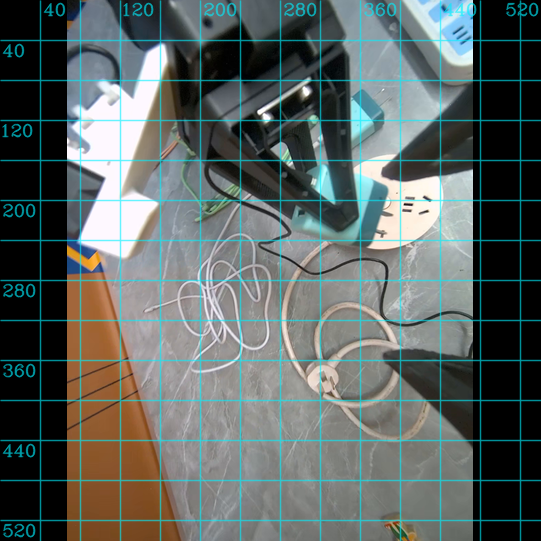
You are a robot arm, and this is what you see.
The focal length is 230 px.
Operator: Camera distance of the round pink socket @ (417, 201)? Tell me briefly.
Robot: Maybe 23.2 centimetres.
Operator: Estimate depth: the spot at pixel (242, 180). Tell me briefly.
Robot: 14.1 centimetres from the camera.
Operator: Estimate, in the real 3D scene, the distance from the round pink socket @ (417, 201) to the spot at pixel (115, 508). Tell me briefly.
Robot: Close to 65.0 centimetres.
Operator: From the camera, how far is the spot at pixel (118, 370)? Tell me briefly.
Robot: The spot at pixel (118, 370) sits about 48.4 centimetres away.
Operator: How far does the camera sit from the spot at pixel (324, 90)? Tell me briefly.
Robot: The depth is 9.8 centimetres.
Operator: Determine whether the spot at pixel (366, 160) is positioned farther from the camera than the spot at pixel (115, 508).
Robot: no
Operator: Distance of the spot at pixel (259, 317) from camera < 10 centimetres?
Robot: no
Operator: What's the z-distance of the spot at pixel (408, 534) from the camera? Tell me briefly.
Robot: Depth: 27.7 centimetres.
